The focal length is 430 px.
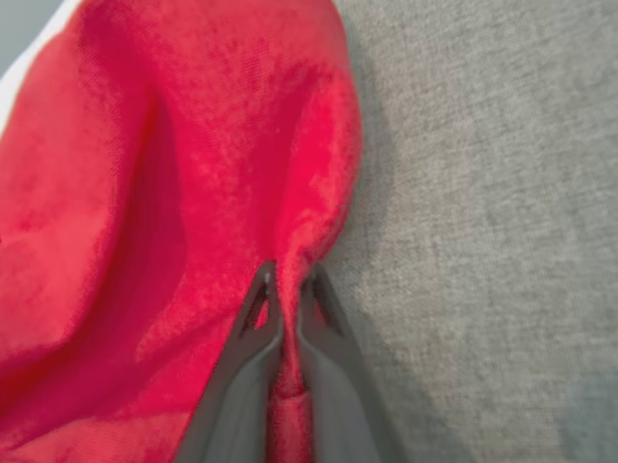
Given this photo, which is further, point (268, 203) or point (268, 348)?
point (268, 203)

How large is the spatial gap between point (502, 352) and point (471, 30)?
7.4 cm

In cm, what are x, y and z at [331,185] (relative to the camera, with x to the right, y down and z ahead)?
(0.5, -1.0, 9.4)

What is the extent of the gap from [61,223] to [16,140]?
0.023 metres

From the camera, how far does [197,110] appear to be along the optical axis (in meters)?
0.094

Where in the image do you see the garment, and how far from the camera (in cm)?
(108, 231), 9.4 cm

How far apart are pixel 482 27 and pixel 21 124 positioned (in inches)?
4.39

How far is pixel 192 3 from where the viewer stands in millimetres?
87

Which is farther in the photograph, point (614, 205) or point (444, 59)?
point (444, 59)

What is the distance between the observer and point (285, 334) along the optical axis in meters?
0.082

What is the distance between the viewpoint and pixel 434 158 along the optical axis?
0.326ft

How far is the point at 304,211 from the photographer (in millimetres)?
96

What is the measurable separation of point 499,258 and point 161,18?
3.27 inches

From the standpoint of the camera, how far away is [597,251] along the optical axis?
7.9 cm

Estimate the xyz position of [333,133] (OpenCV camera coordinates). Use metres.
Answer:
(0.005, -0.021, 0.094)

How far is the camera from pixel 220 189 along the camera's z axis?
3.91 inches

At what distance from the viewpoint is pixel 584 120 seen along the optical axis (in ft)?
0.285
